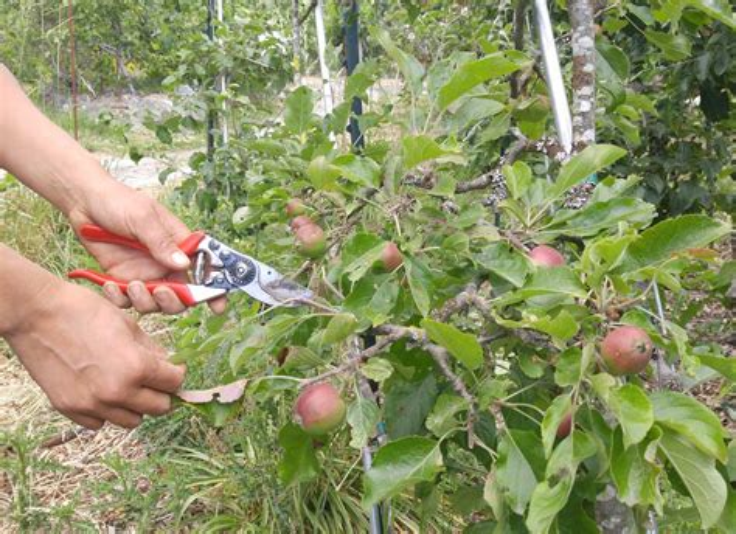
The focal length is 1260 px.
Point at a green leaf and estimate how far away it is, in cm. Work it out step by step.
Pixel: (600, 218)
Opposite edges: (541, 232), (654, 208)
Size in the image = √((654 - 541)² + (232 - 208)²) = 116 px
Real size ≈ 9.1 cm
Distance from the camera = focal length × real size / size in the image = 1260 × 9.1 / 116 = 98.8 cm
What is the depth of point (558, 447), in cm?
85.5
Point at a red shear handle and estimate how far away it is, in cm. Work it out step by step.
Pixel: (123, 284)
Opposite edges: (70, 272), (193, 295)
Size in the image = √((193 - 70)² + (295 - 272)²) = 125 px
Real size ≈ 11.5 cm
Distance from the camera = focal length × real size / size in the image = 1260 × 11.5 / 125 = 115.9 cm
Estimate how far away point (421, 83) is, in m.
1.089
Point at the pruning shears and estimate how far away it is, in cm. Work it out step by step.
Pixel: (205, 272)
Opposite edges: (81, 235), (311, 294)
Size in the image = √((311 - 81)² + (294 - 235)²) = 237 px
Real size ≈ 22.1 cm
Distance from the camera = focal length × real size / size in the image = 1260 × 22.1 / 237 = 117.5 cm
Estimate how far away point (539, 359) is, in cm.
96.9
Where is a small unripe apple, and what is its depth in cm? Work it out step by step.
Pixel: (319, 409)
Opposite edges: (306, 432), (333, 385)
Size in the image = √((333 - 306)² + (432 - 385)²) = 54 px
Real size ≈ 4.0 cm
Distance from the camera = focal length × real size / size in the image = 1260 × 4.0 / 54 = 93.3 cm
